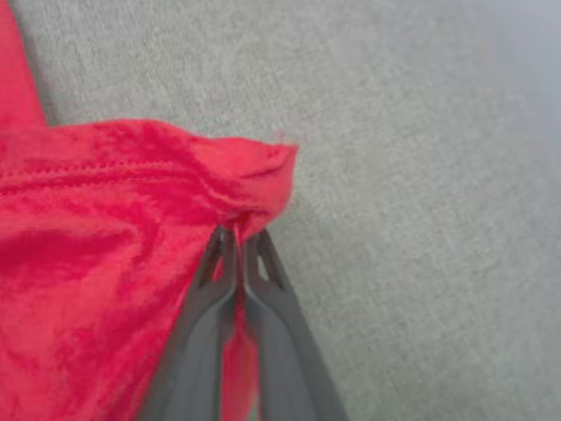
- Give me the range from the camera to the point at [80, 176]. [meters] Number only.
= 0.131
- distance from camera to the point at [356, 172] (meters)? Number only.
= 0.177
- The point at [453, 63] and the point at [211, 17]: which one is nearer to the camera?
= point at [211, 17]
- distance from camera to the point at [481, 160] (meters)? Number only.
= 0.200
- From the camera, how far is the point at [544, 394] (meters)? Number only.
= 0.179
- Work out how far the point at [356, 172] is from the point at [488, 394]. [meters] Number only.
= 0.113
